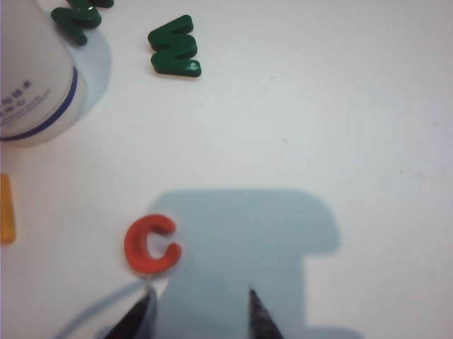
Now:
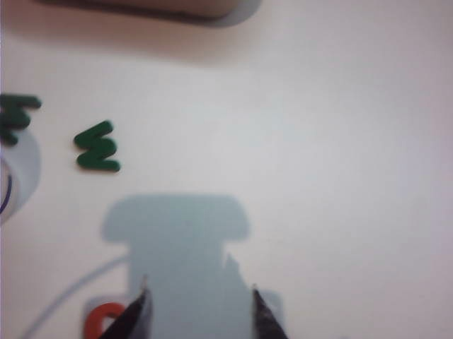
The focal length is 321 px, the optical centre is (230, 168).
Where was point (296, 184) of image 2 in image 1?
[438, 100]
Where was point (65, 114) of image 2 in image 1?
[139, 11]
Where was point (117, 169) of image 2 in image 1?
[197, 75]
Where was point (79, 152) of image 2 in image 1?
[154, 51]
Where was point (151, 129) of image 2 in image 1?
[239, 28]
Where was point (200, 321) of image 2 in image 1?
[299, 268]
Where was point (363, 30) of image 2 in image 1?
out of view
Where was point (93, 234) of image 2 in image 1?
[167, 149]
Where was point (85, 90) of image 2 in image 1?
out of view
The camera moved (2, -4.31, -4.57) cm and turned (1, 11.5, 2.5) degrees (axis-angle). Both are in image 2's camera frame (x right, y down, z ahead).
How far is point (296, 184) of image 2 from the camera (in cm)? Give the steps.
Match in image 1: (438, 100)
Lens distortion: small
Corrected for the turn = (438, 100) rotated by (-1, -11.5, -2.5) degrees = (353, 105)
Parallax in y = 105 − 184 = -79 px
Pixels from centre = 105 − 168 = -63 px
Depth = (focal length × move down − pixels from centre × move ahead) / parallax = (321 × (-4.31) − (-63) × (-4.57)) / (-79) = (-1383.51 − 287.91) / (-79) = -1671.42 / (-79) = 21.2 cm
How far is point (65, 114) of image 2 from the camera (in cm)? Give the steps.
Match in image 1: (139, 11)
Lens distortion: small
Corrected for the turn = (139, 11) rotated by (-1, -11.5, -2.5) degrees = (58, 11)
Parallax in y = 11 − 114 = -103 px
Pixels from centre = 11 − 168 = -157 px
Depth = (focal length × move down − pixels from centre × move ahead) / parallax = (321 × (-4.31) − (-157) × (-4.57)) / (-103) = (-1383.51 − 717.49) / (-103) = -2101 / (-103) = 20.4 cm
